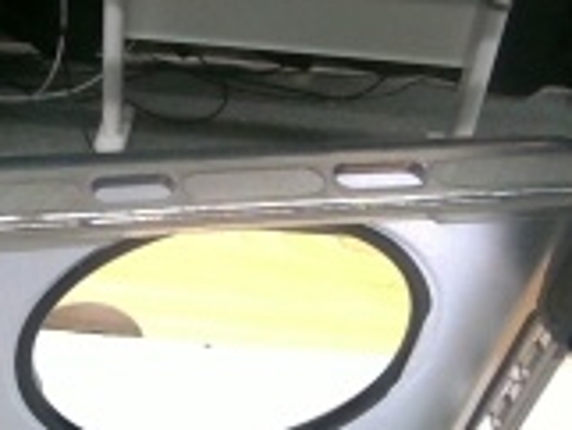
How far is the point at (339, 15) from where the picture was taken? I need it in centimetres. approximately 161.5 cm
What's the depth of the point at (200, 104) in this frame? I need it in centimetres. approximately 191.8 cm
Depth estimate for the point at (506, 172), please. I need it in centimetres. approximately 8.5 cm
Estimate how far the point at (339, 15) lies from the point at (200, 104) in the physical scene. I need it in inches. approximately 18.2 in
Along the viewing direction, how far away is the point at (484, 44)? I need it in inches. approximately 62.9 in
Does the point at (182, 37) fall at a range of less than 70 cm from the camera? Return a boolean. false
